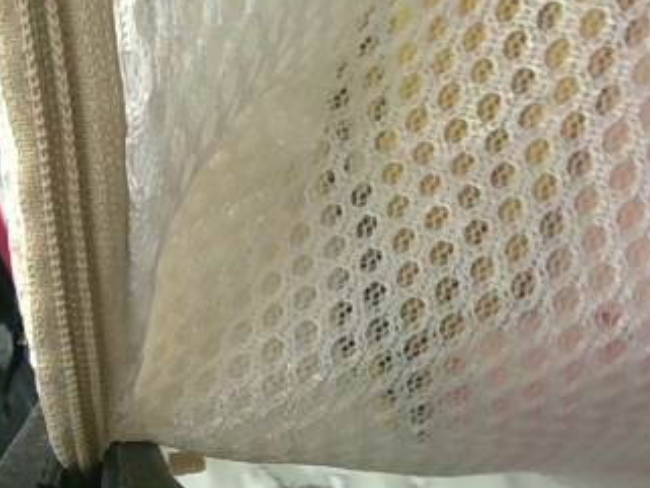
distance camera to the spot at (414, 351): 13.5 cm
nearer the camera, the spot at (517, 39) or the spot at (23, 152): the spot at (23, 152)
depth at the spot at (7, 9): 8.7 cm
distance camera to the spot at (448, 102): 13.3 cm
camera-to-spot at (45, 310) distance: 9.9 cm
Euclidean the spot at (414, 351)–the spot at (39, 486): 6.1 cm
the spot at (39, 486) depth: 9.5 cm
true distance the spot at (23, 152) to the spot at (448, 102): 6.5 cm
